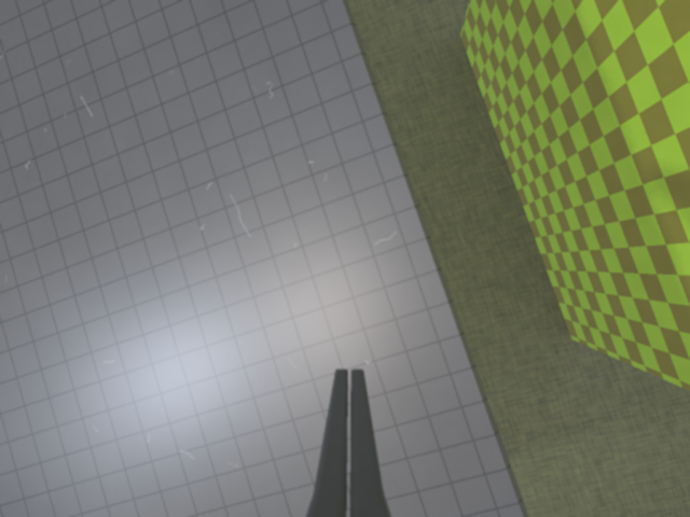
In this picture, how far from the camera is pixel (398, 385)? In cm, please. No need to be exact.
Maybe 14 cm.
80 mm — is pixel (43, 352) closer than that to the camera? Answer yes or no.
no
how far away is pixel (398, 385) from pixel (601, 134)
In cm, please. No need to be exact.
I get 49 cm.
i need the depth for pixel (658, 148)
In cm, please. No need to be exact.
Somewhere near 39 cm.
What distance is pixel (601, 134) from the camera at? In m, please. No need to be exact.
Approximately 0.48 m.
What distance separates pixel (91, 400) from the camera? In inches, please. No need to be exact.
About 6 in from the camera.
